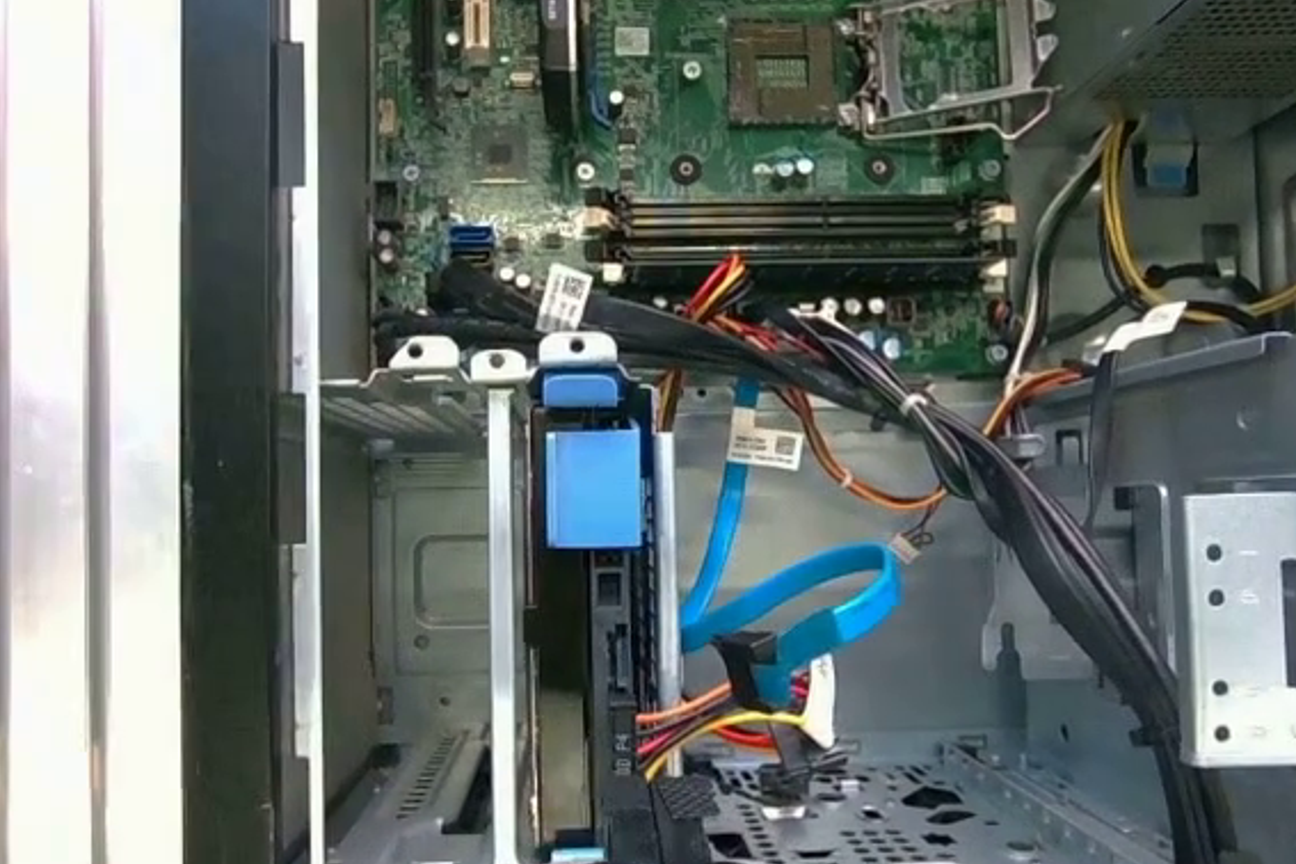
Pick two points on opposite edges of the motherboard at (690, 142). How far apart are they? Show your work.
Physical size ≈ 24.4 cm
Edge pixels: (376, 142), (1006, 142)
Size in the image = 1006 - 376 = 630 px
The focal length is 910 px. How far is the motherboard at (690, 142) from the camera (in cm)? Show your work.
Distance = focal length · physical size / size in the image = 910 · 24.4 / 630 = 35.2 cm
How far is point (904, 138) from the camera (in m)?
0.35
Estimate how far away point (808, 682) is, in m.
0.22
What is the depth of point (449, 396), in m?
0.24
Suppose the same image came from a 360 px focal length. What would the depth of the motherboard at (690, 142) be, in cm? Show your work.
Distance = focal length · physical size / size in the image = 360 · 24.4 / 630 = 13.9 cm
